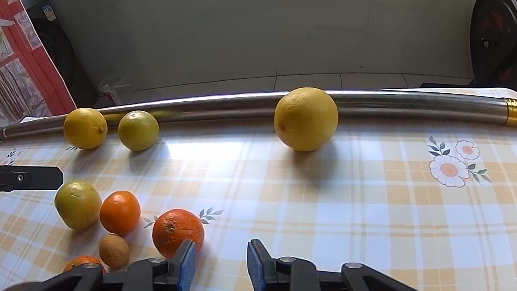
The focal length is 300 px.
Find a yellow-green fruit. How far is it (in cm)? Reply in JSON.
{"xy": [307, 112], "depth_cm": 23.4}
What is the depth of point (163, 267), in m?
0.096
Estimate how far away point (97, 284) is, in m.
0.080
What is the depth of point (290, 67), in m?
1.293
